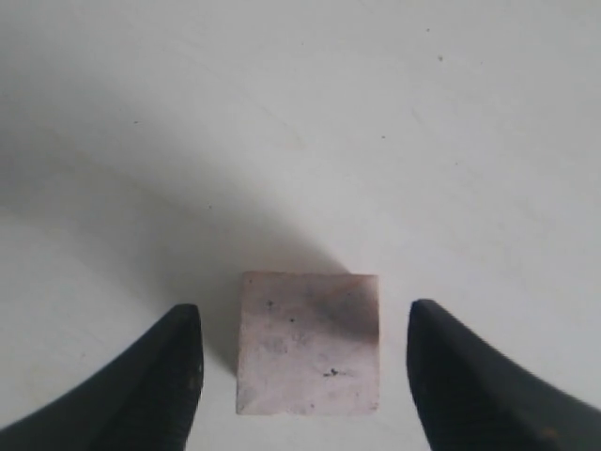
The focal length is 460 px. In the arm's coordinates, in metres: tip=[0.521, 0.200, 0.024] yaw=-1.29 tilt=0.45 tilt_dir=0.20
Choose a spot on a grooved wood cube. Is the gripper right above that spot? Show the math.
Grooved wood cube: pixel (310, 329)
Where the gripper would land: (302, 329)
Gap right in the picture ≈ 0.002 m
Gap up in the picture ≈ 0.000 m
Picture right, in the arm's axes = (cos(yaw), sin(yaw)) = (cos(-1.29), sin(-1.29)) = (0.277, -0.961)
Picture up, in the arm's axes = (-sin(yaw), cos(yaw)) = (0.961, 0.277)
Move = gap right × picture right + gap up × picture up = 0.002 × (0.277, -0.961) + 0.000 × (0.961, 0.277) = (0.001, -0.002) m
Goal = tip + move = (0.521, 0.200) + (0.001, -0.002) = (0.522, 0.198) m
Length of the move = √(0.001² + (-0.002)²) = 0.002 m
Lined up (within 0.02 m)? 0.002 < 0.02, so yes
